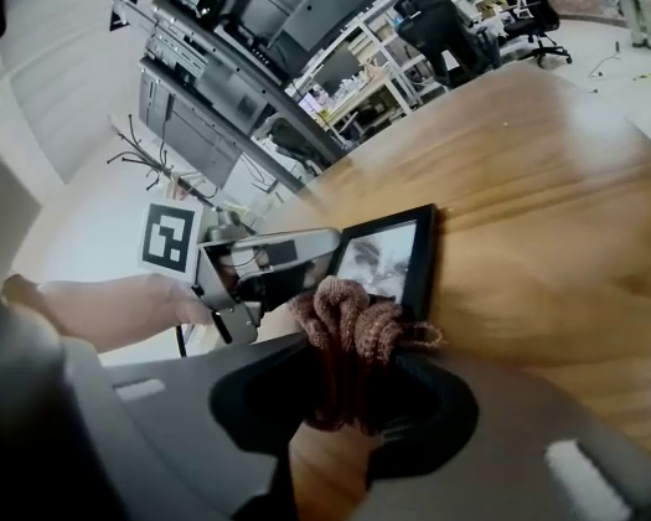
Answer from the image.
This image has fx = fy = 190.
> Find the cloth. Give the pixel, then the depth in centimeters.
(349, 315), 9 cm
